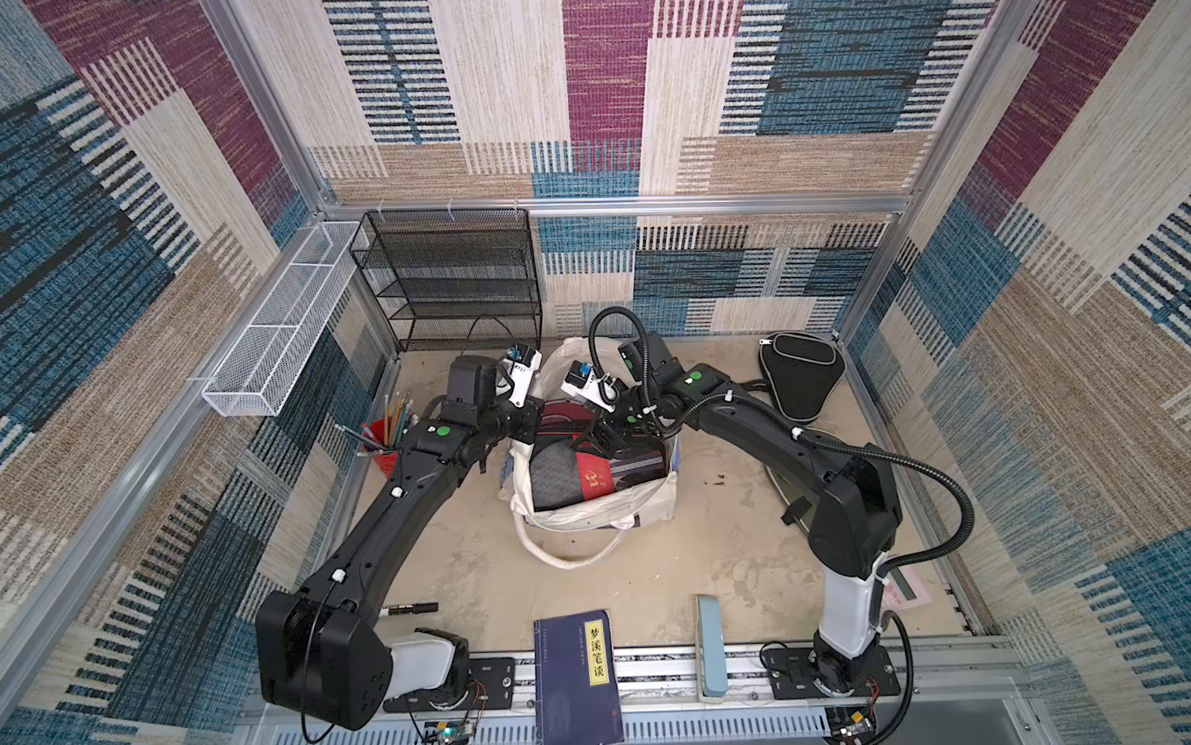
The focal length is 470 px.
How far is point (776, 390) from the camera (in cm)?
109.0
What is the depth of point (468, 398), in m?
0.60
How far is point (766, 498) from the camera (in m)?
0.95
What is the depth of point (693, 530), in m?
0.91
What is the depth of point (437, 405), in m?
0.62
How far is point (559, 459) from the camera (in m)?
0.86
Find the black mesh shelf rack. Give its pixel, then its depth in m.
(433, 277), 1.115 m
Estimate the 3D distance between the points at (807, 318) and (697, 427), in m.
0.78
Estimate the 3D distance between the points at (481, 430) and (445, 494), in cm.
10.0
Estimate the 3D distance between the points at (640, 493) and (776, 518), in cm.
35.2
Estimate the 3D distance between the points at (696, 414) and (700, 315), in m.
0.68
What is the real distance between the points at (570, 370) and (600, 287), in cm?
48.9
